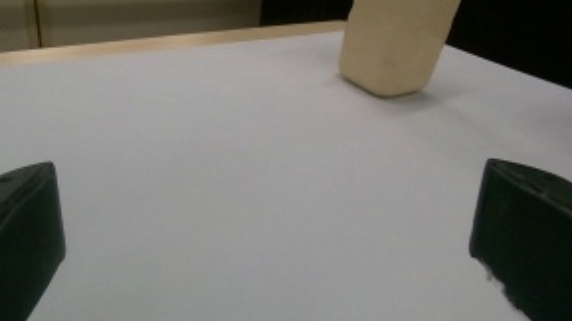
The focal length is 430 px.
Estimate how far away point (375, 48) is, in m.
0.432
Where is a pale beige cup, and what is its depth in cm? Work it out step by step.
Position in the image: (402, 12)
Endpoints: (346, 22), (441, 49)
Size in the image = sqrt((441 - 346)^2 + (49 - 22)^2) = 99 px
Actual size: about 10.0 cm
Depth = focal length * actual size / size in the image = 430 * 10.0 / 99 = 43.4 cm
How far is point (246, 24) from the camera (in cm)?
197.0
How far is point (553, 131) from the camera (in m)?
0.427
